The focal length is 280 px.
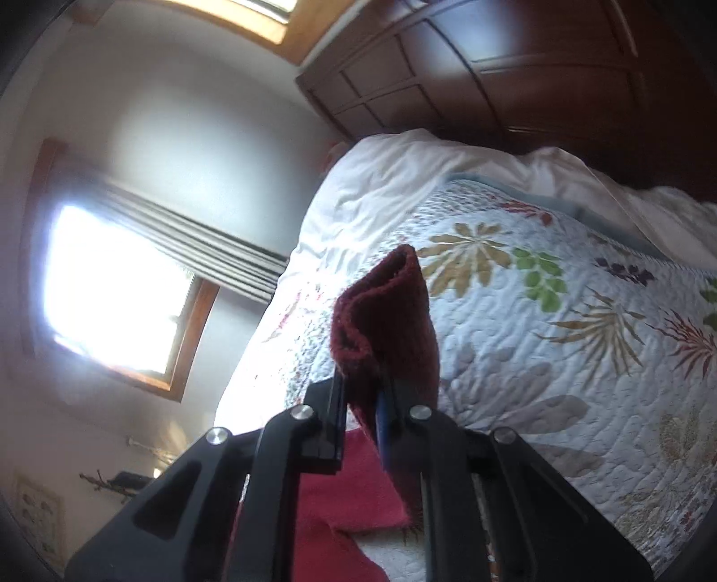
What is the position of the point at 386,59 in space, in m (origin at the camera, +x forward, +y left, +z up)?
(0.524, -0.069, 0.606)

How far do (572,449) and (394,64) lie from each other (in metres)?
0.81

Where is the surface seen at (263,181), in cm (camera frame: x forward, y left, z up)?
(158.0, 61.7, 70.5)

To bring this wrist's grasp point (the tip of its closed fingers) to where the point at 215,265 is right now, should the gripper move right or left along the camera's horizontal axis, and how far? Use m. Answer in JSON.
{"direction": "left", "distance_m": 0.930}

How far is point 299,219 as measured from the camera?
176.3cm

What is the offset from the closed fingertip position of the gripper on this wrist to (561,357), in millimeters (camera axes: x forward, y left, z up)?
(67, -180, -22)

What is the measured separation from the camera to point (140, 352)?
1.82 m

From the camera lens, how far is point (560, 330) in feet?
0.68

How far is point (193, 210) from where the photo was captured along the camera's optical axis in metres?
1.44

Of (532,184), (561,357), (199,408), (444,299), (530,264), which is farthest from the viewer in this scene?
(199,408)

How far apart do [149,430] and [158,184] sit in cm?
244.5

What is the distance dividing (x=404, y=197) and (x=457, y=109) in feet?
0.87

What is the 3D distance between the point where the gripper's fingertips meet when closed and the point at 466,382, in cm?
17.8

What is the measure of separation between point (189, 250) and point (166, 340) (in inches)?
38.57

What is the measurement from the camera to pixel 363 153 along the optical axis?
2.726 ft

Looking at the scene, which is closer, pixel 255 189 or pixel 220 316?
pixel 255 189

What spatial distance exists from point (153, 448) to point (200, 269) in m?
2.30

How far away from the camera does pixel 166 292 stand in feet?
5.74

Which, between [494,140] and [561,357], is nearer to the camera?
[561,357]

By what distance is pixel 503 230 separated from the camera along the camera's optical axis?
13.60 inches

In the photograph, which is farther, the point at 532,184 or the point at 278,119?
the point at 278,119

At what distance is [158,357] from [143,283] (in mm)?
712

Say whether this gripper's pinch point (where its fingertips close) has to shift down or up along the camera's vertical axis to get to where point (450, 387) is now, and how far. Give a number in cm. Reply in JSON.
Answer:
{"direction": "down", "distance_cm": 6.3}

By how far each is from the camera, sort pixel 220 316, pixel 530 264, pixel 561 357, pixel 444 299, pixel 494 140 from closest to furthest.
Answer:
pixel 561 357, pixel 530 264, pixel 444 299, pixel 494 140, pixel 220 316

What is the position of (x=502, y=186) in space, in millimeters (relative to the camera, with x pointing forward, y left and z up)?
(480, -288, 218)

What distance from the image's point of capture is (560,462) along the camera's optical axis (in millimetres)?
151

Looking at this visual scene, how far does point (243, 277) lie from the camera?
1.70m
